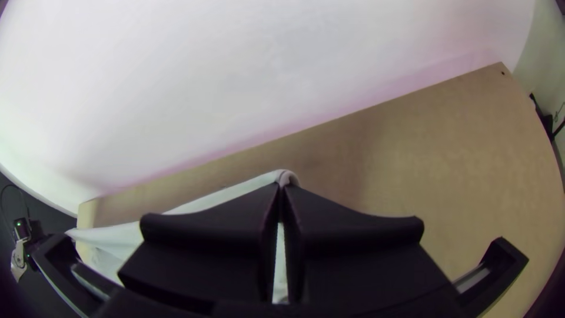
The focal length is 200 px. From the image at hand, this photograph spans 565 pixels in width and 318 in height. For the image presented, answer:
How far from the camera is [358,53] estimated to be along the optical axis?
16.8cm

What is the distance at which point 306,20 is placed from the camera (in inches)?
5.58

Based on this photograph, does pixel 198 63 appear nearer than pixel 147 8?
No

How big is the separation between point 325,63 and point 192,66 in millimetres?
120

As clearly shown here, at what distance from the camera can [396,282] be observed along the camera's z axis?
2.7 centimetres

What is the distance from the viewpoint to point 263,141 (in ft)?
0.769

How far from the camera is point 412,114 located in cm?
17.1

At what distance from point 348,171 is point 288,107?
9.0 cm

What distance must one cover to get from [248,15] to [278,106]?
101 millimetres

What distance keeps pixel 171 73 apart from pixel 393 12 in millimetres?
209

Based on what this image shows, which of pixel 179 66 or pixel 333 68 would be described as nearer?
pixel 179 66

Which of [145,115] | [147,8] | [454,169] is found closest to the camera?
[147,8]

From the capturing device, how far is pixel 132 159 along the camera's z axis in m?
0.257

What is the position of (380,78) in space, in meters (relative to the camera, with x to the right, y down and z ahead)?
(0.105, -0.059, 0.191)

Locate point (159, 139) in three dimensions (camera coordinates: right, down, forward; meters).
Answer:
(-0.157, 0.006, 0.228)

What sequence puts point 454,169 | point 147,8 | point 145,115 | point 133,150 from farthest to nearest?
point 133,150
point 145,115
point 454,169
point 147,8

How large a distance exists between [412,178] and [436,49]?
14.9cm

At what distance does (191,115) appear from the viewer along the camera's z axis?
205mm

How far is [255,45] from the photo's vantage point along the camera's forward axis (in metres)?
0.154

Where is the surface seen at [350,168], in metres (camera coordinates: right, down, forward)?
(0.062, 0.030, 0.173)

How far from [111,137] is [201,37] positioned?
206 mm

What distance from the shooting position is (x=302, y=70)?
17.8 centimetres

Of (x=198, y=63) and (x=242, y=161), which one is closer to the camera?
(x=198, y=63)
